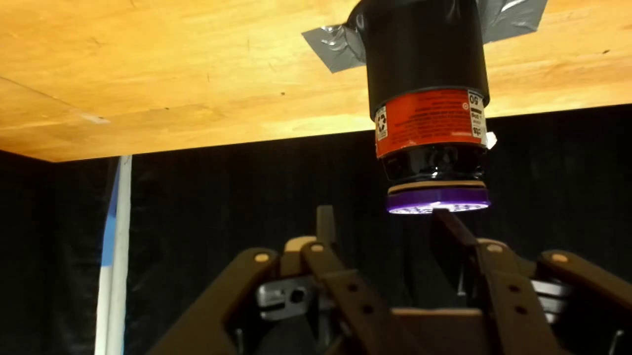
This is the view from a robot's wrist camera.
**Question:** I'd like the distance from the camera to the surface at 328,97. Answer in a sentence.
**Answer:** The z-distance from the camera to the surface at 328,97 is 15.4 inches.

**Question:** Depth estimate for the surface at 172,85, please. Answer in a sentence.
**Answer:** The surface at 172,85 has a depth from the camera of 13.8 inches.

**Question:** Estimate, in the real 3D scene, the distance from the surface at 351,235 to the surface at 211,275. Answer in a sentence.
**Answer:** The direct distance between the surface at 351,235 and the surface at 211,275 works out to 12.2 inches.

**Question:** The surface at 351,235 vs the surface at 480,294: is the first one farther from the camera? Reply YES or NO.
**Answer:** YES

**Question:** Say whether the surface at 414,115 sits closer to the lens than the surface at 211,275 does. Reply YES or NO.
**Answer:** YES

**Question:** Camera distance of the surface at 388,27? Answer in a sentence.
**Answer:** In camera coordinates, the surface at 388,27 has a depth of 9.3 inches.

